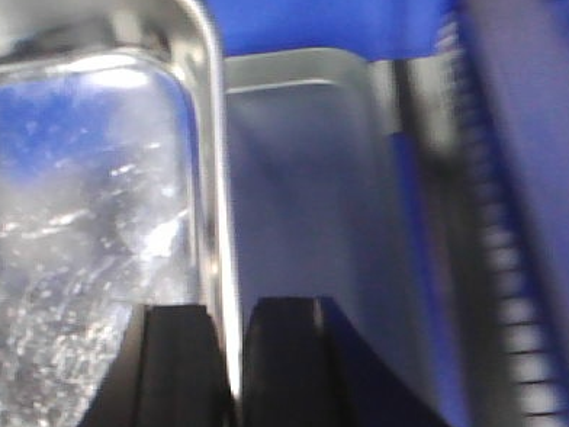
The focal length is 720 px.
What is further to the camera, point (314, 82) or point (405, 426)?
point (314, 82)

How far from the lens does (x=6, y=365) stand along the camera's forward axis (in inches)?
8.42

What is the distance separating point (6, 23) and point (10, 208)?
59 millimetres

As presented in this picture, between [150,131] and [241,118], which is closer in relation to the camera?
[150,131]

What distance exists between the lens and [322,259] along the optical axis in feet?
1.019

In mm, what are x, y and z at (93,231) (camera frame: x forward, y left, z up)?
(222, 60, -6)

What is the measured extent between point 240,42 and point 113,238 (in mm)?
150

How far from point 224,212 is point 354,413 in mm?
103

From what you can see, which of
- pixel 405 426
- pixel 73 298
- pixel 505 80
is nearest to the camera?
pixel 405 426

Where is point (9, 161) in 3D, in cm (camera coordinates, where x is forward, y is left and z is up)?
(22.6, 8.9, 1.6)

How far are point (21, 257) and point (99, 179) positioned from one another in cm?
3.5

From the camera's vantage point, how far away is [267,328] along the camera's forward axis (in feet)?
0.337

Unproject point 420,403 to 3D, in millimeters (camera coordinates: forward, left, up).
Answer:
(87, -15, -22)

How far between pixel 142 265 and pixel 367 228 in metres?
0.127

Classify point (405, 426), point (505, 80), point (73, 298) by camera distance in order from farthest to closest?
point (505, 80)
point (73, 298)
point (405, 426)

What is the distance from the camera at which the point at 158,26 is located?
21.6cm

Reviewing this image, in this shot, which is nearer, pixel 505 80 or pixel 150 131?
pixel 150 131

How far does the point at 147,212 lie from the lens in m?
0.224

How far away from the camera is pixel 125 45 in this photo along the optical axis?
23.1 cm

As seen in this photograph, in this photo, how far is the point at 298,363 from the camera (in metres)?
0.096

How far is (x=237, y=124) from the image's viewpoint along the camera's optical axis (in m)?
0.349

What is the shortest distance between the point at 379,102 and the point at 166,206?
0.161 metres

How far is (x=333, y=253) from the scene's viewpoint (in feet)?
1.024
